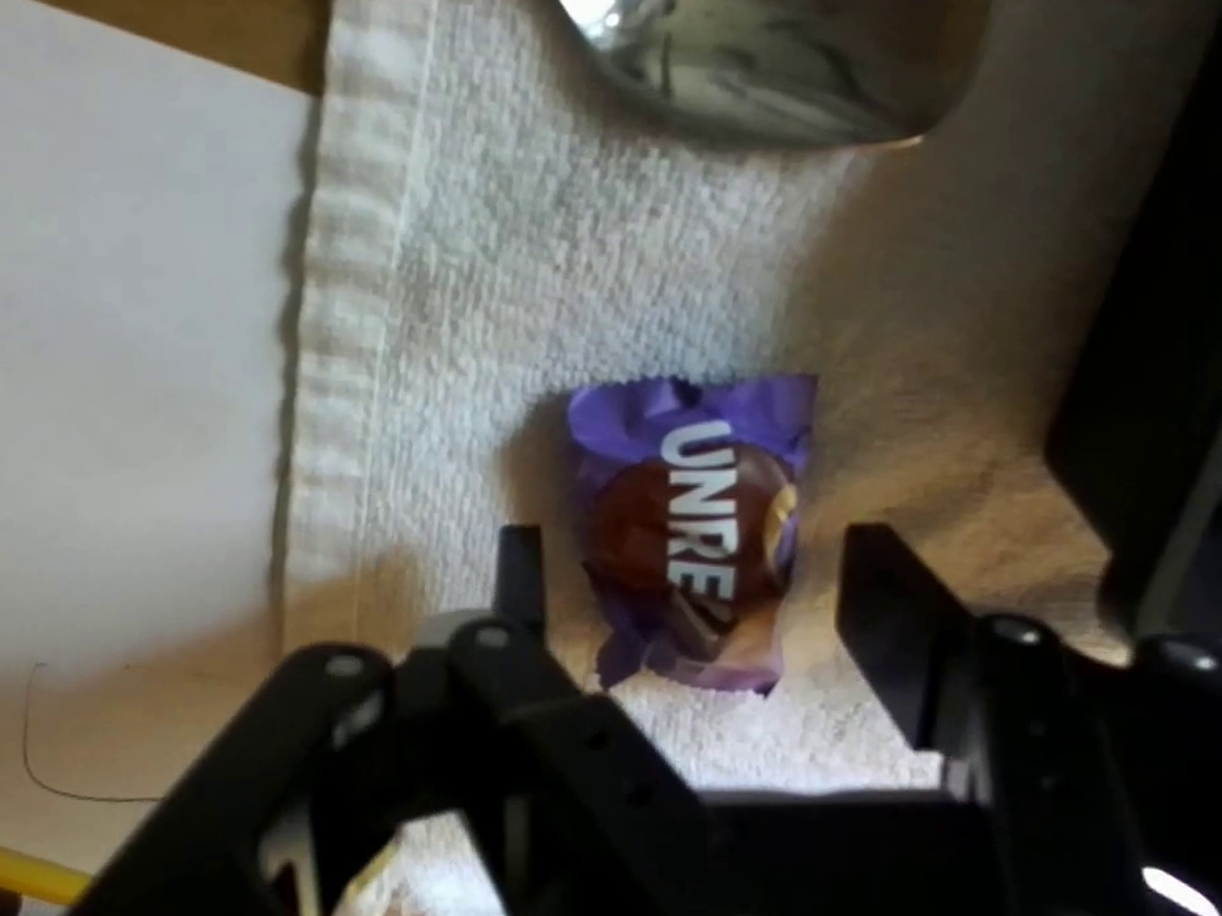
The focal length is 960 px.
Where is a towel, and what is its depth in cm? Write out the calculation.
Pixel: (556, 247)
Edges: (298, 335), (1059, 393)
Size in the image = √((1059 − 298)² + (393 − 335)²) = 763 px
Real size ≈ 13.9 cm
Depth = focal length × real size / size in the image = 960 × 13.9 / 763 = 17.5 cm
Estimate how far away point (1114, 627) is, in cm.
14.3
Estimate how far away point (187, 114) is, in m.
0.153
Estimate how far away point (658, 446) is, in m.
0.157
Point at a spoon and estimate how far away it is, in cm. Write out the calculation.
Pixel: (788, 64)
Edges: (601, 65), (975, 65)
Size in the image = 975 − 601 = 374 px
Real size ≈ 5.8 cm
Depth = focal length × real size / size in the image = 960 × 5.8 / 374 = 14.9 cm
